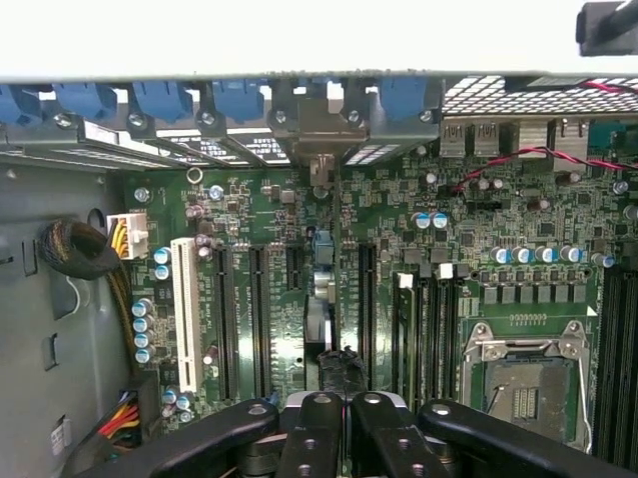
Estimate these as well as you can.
farther from viewpoint pixel (529, 145) vs pixel (543, 36): Pixel (529, 145).
pixel (467, 42) depth (from camera): 7.0 cm.
range to pixel (192, 378): 21.7 cm.
range pixel (543, 36) to pixel (472, 130): 14.2 cm.
true distance pixel (467, 42) to pixel (192, 378): 20.8 cm.
sensor-to-pixel (158, 53) distance: 7.0 cm.
depth reading for pixel (472, 130): 20.5 cm.
true distance pixel (347, 211) to pixel (158, 53): 16.0 cm.
